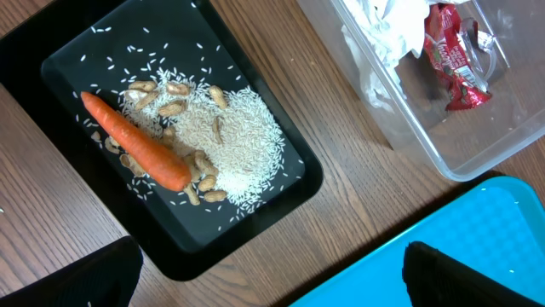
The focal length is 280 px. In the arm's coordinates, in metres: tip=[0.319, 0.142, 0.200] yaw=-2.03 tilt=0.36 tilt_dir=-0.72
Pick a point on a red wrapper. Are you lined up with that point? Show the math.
Red wrapper: pixel (470, 95)
Going straight down, the gripper lands at: (255, 165)
Offset right in the image ≈ 0.188 m
Offset up in the image ≈ 0.071 m
Image right, in the arm's axes = (cos(yaw), sin(yaw)) = (cos(-2.03), sin(-2.03)) = (-0.443, -0.896)
Image up, in the arm's axes = (-sin(yaw), cos(yaw)) = (0.896, -0.443)
Move = offset right × image right + offset up × image up = 0.188 × (-0.443, -0.896) + 0.071 × (0.896, -0.443) = (-0.020, -0.200) m
Goal = tip + move = (0.319, 0.142) + (-0.020, -0.200) = (0.299, -0.058) m
Distance to move = √((-0.020)² + (-0.200)²) = 0.201 m
Lined up (within 0.02 m)? 0.201 ≥ 0.02, so no
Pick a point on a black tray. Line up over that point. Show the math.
Black tray: pixel (174, 246)
Going straight down, the gripper lands at: (255, 165)
Offset right in the image ≈ -0.088 m
Offset up in the image ≈ -0.089 m
Image right, in the arm's axes = (cos(yaw), sin(yaw)) = (cos(-2.03), sin(-2.03)) = (-0.443, -0.896)
Image up, in the arm's axes = (-sin(yaw), cos(yaw)) = (0.896, -0.443)
Move = offset right × image right + offset up × image up = -0.088 × (-0.443, -0.896) + (-0.089) × (0.896, -0.443) = (-0.041, 0.118) m
Goal = tip + move = (0.319, 0.142) + (-0.041, 0.118) = (0.278, 0.260) m
Distance to move = √((-0.041)² + 0.118²) = 0.125 m
Lined up to begin with (within 0.02 m)? 0.125 ≥ 0.02, so no
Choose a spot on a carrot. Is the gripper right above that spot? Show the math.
Carrot: pixel (157, 160)
Going straight down, the gripper lands at: (255, 165)
Offset right in the image ≈ -0.093 m
Offset up in the image ≈ 0.010 m
Image right, in the arm's axes = (cos(yaw), sin(yaw)) = (cos(-2.03), sin(-2.03)) = (-0.443, -0.896)
Image up, in the arm's axes = (-sin(yaw), cos(yaw)) = (0.896, -0.443)
Move = offset right × image right + offset up × image up = -0.093 × (-0.443, -0.896) + 0.010 × (0.896, -0.443) = (0.050, 0.079) m
Goal = tip + move = (0.319, 0.142) + (0.050, 0.079) = (0.369, 0.221) m
Distance to move = √(0.050² + 0.079²) = 0.093 m
Lined up (within 0.02 m)? 0.093 ≥ 0.02, so no
